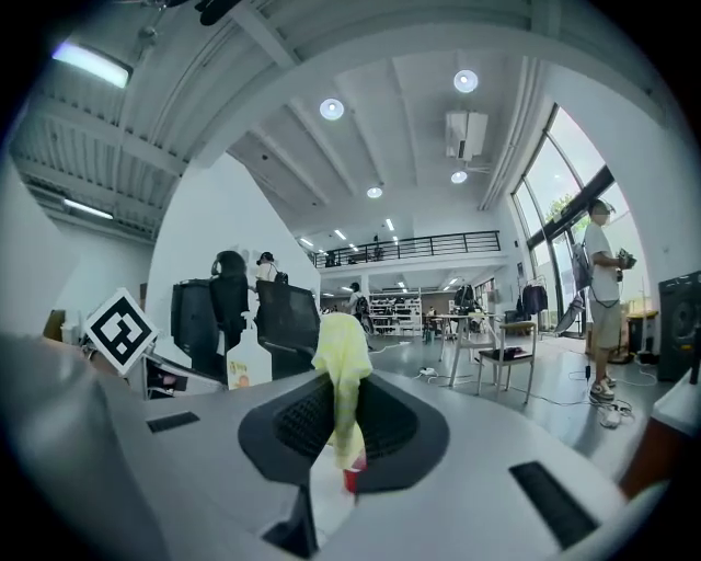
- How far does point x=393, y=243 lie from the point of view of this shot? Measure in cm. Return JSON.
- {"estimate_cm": 604.4}
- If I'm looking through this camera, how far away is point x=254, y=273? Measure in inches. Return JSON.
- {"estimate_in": 106.0}
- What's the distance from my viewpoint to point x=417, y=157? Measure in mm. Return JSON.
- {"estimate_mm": 4010}
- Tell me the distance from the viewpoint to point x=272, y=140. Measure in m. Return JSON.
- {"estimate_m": 3.519}
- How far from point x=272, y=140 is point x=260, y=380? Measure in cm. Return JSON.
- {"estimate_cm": 578.2}
